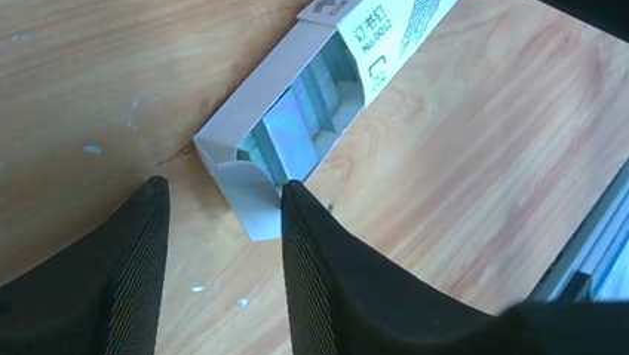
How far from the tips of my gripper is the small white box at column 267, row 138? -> 1.8 centimeters
